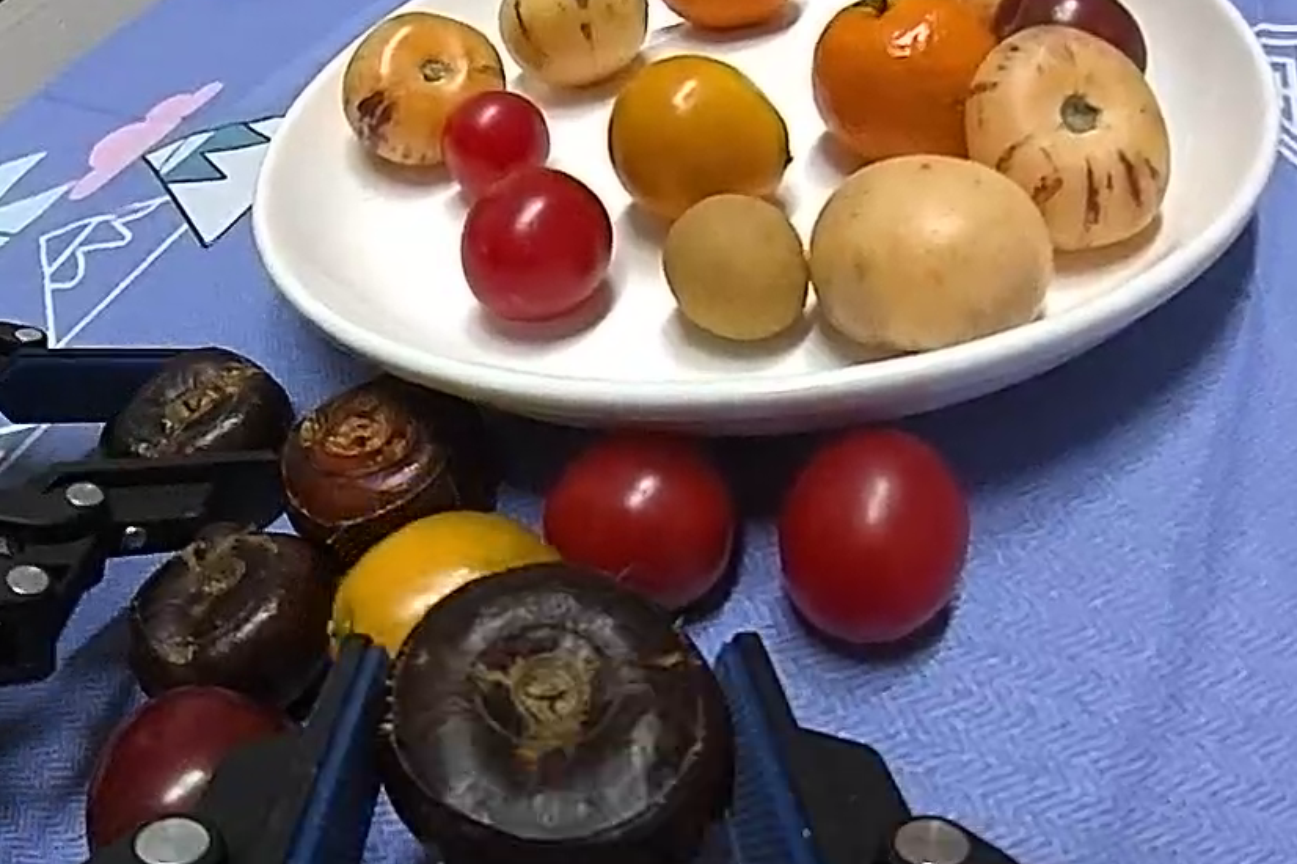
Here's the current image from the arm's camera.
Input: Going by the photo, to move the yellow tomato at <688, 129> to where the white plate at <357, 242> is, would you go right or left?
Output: left
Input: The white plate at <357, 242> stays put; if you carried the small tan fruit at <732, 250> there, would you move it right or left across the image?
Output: left
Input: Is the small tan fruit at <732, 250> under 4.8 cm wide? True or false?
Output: true
